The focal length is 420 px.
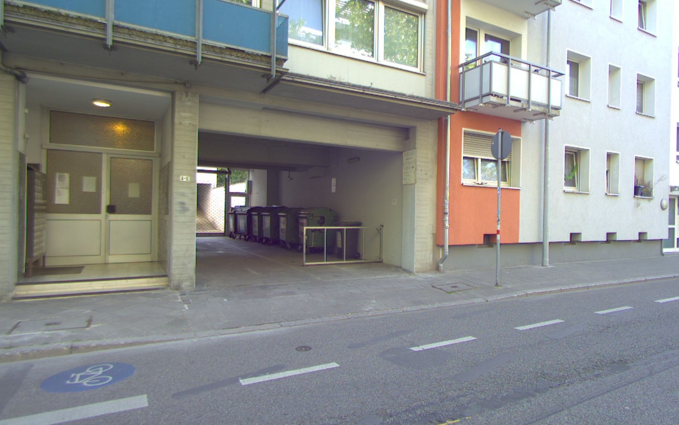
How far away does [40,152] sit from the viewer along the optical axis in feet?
29.1

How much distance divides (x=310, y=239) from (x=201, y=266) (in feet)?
14.0

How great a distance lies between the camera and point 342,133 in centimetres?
969

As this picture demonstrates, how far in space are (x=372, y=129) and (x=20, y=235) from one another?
23.0 ft

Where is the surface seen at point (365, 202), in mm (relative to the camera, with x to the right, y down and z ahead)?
(772, -285, 12249)

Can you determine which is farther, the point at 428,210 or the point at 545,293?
the point at 428,210

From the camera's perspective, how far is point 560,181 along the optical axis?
12.1m

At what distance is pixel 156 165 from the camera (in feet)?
32.1

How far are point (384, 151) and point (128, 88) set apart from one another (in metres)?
6.17

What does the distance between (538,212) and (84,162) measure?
11276mm

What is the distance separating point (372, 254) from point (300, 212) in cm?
288

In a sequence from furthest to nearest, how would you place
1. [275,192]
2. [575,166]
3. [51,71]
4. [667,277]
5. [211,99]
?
[275,192]
[575,166]
[667,277]
[211,99]
[51,71]

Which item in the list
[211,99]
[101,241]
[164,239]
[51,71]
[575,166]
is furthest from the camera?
[575,166]

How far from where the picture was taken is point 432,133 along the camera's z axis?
33.5ft

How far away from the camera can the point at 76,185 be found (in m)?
9.18

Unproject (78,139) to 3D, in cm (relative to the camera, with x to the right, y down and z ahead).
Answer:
(-536, -145, 914)

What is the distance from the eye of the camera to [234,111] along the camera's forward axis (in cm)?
864

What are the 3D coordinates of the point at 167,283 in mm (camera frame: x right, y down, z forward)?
(-2994, 1188, 7667)

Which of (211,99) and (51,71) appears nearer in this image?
(51,71)

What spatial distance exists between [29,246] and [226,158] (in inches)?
244

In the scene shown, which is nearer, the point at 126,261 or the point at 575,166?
the point at 126,261

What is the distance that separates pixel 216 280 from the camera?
8169 mm

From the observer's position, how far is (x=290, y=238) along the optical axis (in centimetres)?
1472
